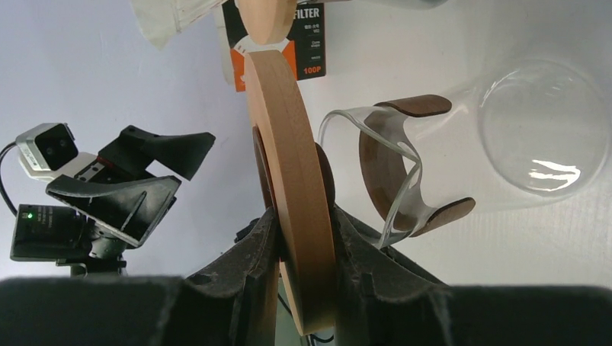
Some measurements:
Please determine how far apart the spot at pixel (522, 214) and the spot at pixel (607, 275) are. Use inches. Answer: 2 inches
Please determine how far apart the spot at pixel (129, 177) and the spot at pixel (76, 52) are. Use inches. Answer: 21 inches
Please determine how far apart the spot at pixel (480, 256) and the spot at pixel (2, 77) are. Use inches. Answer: 37 inches
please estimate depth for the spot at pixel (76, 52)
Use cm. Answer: 72 centimetres
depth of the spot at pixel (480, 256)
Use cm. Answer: 27 centimetres
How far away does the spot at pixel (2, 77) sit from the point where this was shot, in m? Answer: 0.69 metres
